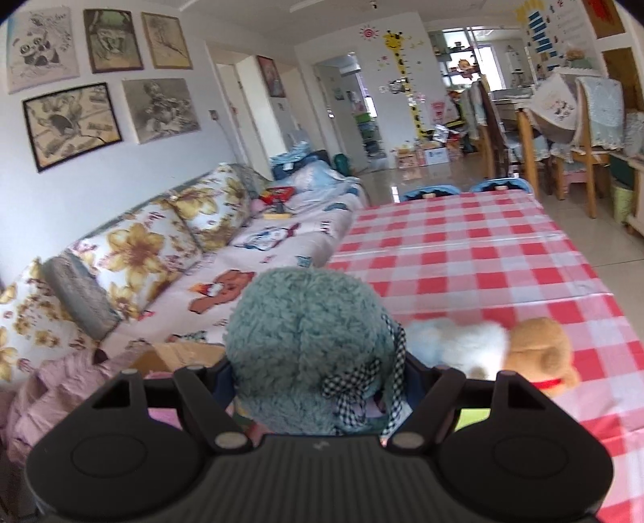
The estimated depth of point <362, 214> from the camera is 91 centimetres.
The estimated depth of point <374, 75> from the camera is 316 centimetres.
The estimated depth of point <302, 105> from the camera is 329 centimetres.
